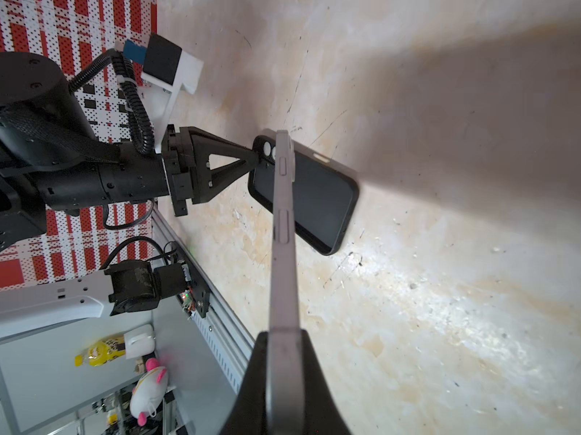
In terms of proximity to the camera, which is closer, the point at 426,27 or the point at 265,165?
the point at 426,27

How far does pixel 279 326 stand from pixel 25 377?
3.598ft

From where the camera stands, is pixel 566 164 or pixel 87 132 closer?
pixel 566 164

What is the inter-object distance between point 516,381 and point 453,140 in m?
0.138

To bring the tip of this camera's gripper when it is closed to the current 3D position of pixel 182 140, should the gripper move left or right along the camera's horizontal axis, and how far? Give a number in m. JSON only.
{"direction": "left", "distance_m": 0.103}

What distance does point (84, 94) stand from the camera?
551 mm

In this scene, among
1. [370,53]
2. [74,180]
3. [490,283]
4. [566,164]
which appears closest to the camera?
[566,164]

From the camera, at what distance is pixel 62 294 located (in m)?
0.364

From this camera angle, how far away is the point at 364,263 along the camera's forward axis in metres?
0.213

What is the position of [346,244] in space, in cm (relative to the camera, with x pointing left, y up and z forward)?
(-5.1, -2.3, 22.4)

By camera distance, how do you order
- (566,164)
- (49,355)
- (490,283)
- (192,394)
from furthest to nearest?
(49,355) → (192,394) → (490,283) → (566,164)

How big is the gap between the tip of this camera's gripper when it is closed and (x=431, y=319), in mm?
135

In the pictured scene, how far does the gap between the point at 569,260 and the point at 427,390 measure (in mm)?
122

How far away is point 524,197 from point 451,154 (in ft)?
0.139

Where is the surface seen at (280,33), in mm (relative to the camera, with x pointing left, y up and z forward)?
(11, 183, 255)

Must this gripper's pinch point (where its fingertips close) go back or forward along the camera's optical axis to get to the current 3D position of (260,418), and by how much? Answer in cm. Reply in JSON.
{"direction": "back", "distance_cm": 3.7}

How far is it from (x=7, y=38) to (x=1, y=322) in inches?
19.76

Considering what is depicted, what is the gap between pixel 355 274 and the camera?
221 millimetres

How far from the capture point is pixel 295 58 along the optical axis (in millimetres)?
243

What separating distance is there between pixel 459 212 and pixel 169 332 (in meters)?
0.790

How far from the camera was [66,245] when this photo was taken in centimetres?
63.4

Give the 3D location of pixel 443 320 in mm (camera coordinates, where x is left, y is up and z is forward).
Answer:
(-105, -66, 173)

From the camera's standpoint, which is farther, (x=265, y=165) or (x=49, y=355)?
(x=49, y=355)

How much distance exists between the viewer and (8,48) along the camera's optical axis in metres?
0.453

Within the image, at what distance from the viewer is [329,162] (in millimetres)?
227

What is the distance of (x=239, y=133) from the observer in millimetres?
335

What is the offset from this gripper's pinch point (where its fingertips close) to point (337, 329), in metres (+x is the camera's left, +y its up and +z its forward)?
(-0.050, -0.054, 0.148)
